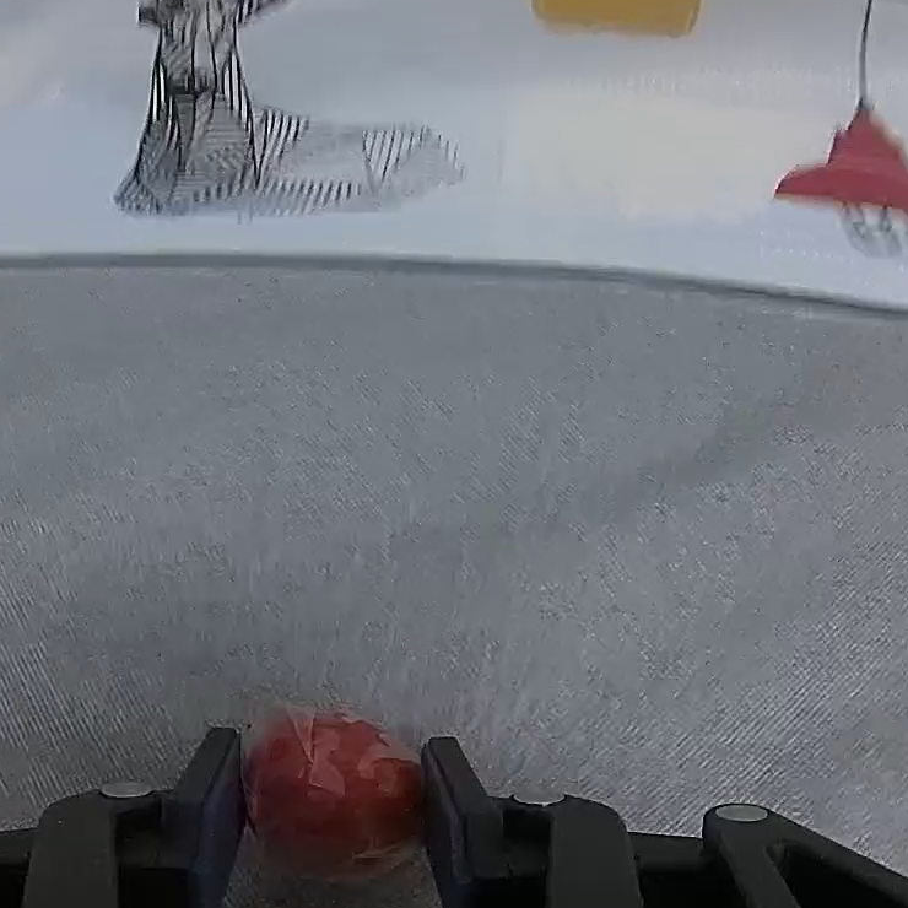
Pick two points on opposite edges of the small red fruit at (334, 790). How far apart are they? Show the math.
True size ≈ 2.6 cm
Endpoints: (334, 712), (334, 879)
Size in pixels = 879 - 712 = 167 px
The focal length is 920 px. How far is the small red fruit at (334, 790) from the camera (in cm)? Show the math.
Depth = focal length × true size / size in pixels = 920 × 2.6 / 167 = 14.3 cm
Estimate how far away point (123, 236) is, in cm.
30.2
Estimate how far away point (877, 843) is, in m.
0.154
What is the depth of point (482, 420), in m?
0.231
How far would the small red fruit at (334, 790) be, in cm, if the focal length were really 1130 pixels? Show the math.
Depth = focal length × true size / size in pixels = 1130 × 2.6 / 167 = 17.6 cm
